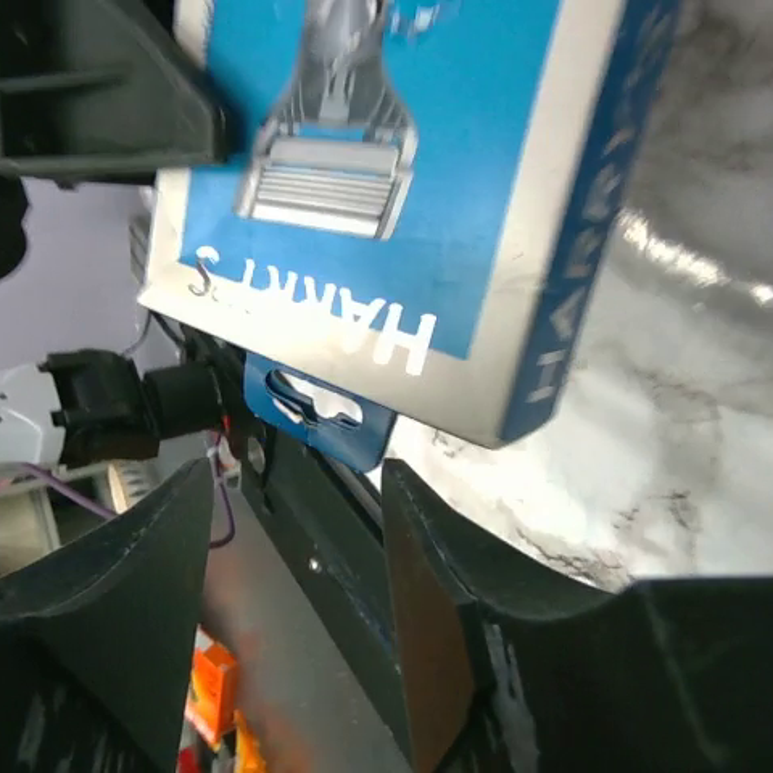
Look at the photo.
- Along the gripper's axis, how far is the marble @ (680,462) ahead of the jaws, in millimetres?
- To be level with the marble @ (680,462), the gripper must still advance 29 mm.
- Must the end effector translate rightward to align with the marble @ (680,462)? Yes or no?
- Yes.
